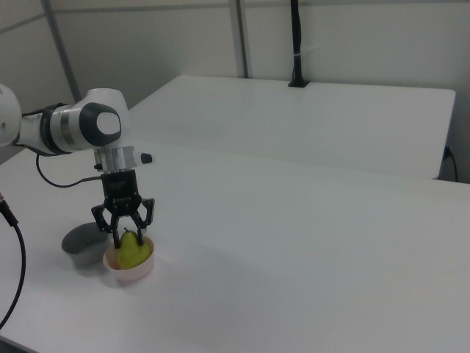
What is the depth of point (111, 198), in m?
1.007
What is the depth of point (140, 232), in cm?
102.0
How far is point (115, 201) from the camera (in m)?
1.008
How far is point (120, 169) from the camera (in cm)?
98.3
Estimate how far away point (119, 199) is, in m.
1.007
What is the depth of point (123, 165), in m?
0.975
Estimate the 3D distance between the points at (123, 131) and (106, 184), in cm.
12.2
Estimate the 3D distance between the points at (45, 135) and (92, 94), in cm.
12.9
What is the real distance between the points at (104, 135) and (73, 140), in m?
0.059
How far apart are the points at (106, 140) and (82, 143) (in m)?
0.052
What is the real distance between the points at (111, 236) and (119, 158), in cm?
18.6
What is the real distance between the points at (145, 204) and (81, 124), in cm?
24.0
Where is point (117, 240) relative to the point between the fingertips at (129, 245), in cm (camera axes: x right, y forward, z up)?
-2.7, -0.8, 1.5
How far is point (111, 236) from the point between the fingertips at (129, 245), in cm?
4.6
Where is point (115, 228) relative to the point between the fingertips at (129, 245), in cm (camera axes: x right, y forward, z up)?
-3.2, -0.2, 4.1
